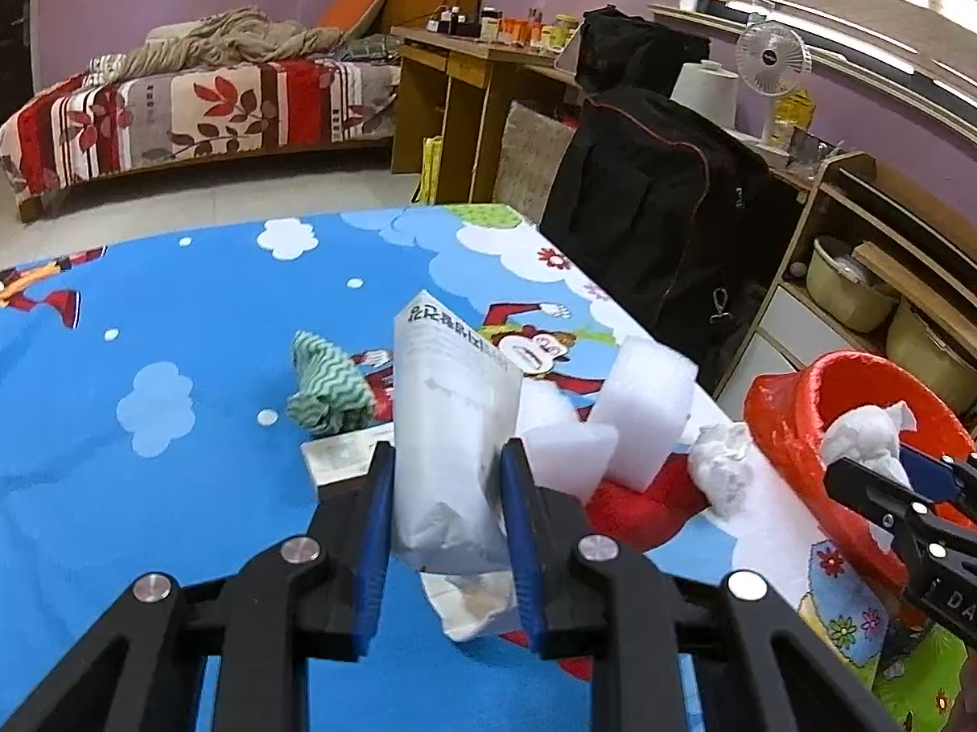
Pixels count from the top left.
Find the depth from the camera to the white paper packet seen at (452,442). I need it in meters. 0.110 meters
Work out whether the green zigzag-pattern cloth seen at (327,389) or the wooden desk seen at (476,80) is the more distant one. the wooden desk
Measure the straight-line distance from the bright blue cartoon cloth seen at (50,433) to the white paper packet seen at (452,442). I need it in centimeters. 29.2 centimeters
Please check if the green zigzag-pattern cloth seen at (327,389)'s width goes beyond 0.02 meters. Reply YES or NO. YES
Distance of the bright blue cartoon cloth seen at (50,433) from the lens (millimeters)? 239 millimeters
